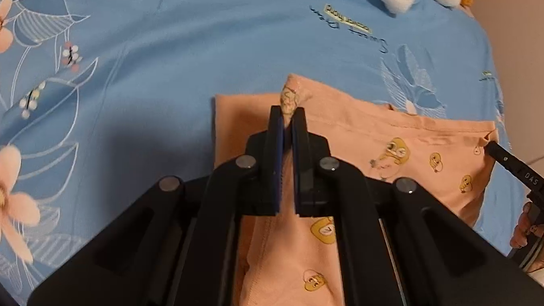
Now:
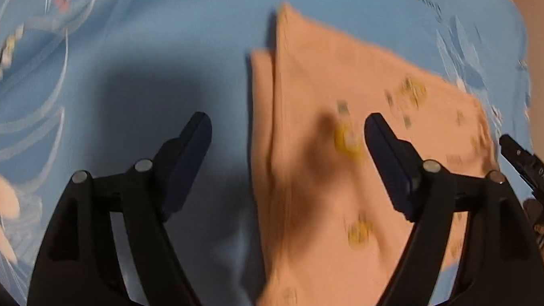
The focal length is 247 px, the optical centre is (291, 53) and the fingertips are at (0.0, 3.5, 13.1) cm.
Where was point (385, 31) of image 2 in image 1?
[323, 71]
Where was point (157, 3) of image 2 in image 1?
[140, 66]
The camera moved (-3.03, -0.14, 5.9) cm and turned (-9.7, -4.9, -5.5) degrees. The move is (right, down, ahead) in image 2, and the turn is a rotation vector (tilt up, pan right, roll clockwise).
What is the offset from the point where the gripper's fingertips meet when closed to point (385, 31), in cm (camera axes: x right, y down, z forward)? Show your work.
In image 1: (323, 71)
Lens distortion: too large to triangulate
Estimated depth ~ 25.1 cm
Right of the camera ~ 10.1 cm
Down from the camera ~ -2.4 cm
Offset = (right, down, depth) - fingertips = (10.1, -2.4, 25.1) - (0.0, 3.5, 13.1) = (10.1, -5.9, 12.0) cm
Is that point where the fingertips would close? no
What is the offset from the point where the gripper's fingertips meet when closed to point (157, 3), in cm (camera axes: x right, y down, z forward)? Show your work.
In image 1: (140, 66)
Lens distortion: too large to triangulate
Estimated depth ~ 13.9 cm
Right of the camera ~ -8.5 cm
Down from the camera ~ -3.1 cm
Offset = (right, down, depth) - fingertips = (-8.5, -3.1, 13.9) - (0.0, 3.5, 13.1) = (-8.5, -6.6, 0.8) cm
Is that point where the fingertips would close? no
